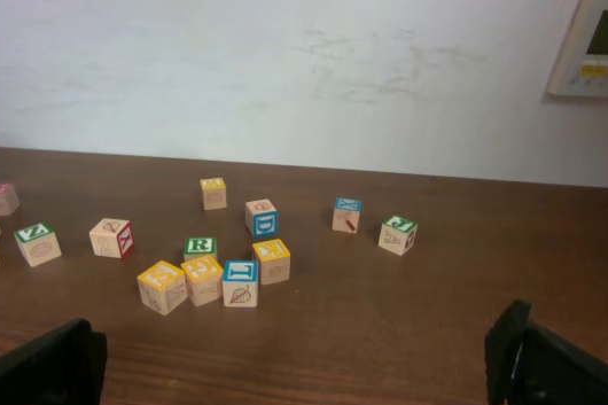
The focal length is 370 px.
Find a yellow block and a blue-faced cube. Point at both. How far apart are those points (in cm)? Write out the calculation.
Yellow block: pixel (272, 250), depth ≈ 36.9 cm
Blue-faced cube: pixel (262, 213), depth ≈ 43.7 cm
Offset in the image plane ≈ 3.7 cm
Depth offset = 43.7 - 36.9 = 6.8 cm
Straight-line distance = sqrt(offset in the image plane^2 + depth offset^2) = sqrt(3.7^2 + 6.8^2) = 7.7 cm
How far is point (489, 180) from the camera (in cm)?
61.3
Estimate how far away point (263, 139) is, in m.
0.624
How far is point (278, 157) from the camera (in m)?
0.638
